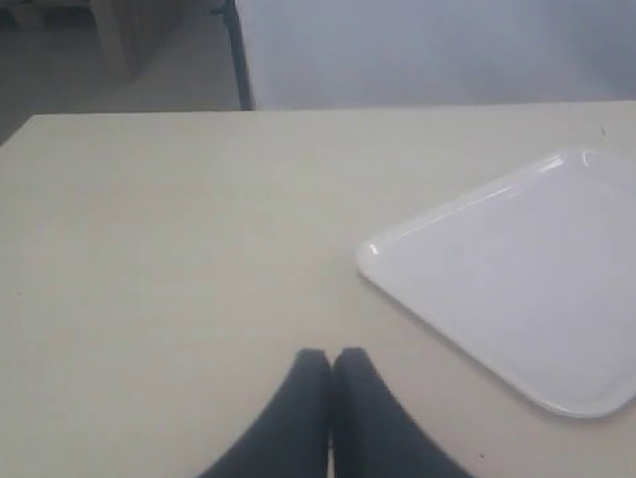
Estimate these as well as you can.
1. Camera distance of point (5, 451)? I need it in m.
Roughly 0.340 m.
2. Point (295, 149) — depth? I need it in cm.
About 60.0 cm from the camera.
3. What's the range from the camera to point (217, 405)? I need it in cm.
Maybe 35.3 cm.
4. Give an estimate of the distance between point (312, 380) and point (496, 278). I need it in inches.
Close to 13.4 in.
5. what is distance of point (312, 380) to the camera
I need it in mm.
That's 102 mm.
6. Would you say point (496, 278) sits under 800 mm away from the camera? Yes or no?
yes
